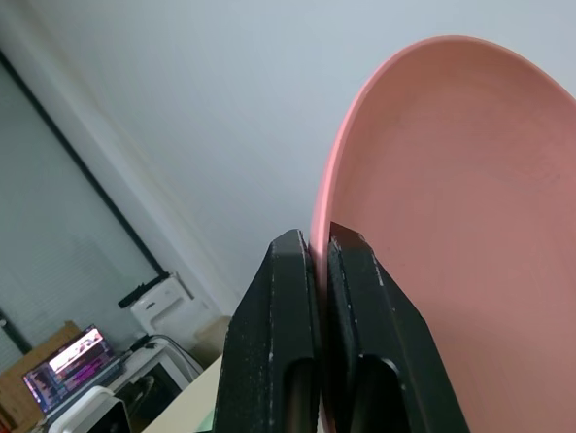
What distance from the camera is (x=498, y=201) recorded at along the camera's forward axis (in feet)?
0.524

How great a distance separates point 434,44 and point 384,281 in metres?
0.094

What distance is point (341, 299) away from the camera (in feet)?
0.227

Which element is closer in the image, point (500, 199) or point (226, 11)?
point (500, 199)

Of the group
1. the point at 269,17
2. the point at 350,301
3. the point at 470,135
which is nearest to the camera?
the point at 350,301

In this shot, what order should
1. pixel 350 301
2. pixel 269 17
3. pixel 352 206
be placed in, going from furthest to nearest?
pixel 269 17, pixel 352 206, pixel 350 301

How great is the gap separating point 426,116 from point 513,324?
82mm

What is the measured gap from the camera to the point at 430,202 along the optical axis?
0.139 metres

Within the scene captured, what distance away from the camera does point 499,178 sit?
16.3 centimetres

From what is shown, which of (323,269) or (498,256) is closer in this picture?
(323,269)

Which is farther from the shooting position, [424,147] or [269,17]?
[269,17]

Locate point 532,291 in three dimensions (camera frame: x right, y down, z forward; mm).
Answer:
(96, 29, 151)

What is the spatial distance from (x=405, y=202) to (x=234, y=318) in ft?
0.274

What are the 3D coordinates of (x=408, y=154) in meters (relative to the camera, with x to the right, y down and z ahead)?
(0.042, -0.022, 0.134)

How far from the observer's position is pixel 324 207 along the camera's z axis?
8.4 centimetres

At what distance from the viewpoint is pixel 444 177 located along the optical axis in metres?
0.146

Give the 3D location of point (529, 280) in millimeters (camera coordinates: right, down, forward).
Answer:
(96, 25, 153)

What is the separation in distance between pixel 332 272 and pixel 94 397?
0.901 feet

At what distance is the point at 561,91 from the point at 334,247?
0.498 ft

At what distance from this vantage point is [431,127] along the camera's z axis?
14.2cm

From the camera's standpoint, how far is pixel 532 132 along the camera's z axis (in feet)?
0.557

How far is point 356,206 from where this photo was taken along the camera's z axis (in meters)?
0.115
